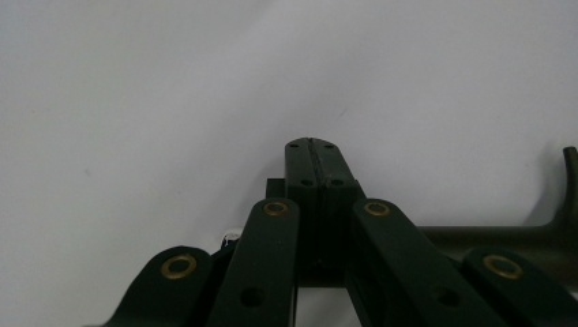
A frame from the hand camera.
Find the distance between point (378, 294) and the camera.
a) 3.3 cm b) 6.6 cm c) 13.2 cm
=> b
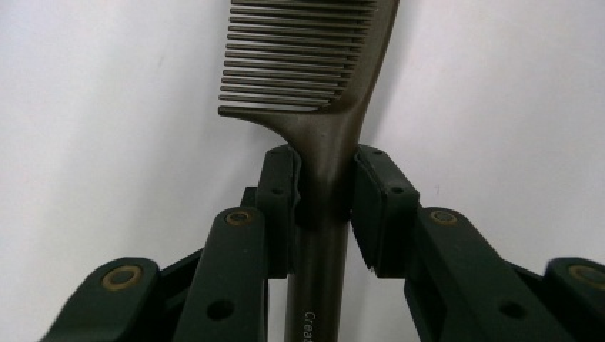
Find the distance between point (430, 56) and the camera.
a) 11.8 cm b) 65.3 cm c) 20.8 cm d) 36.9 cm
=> a
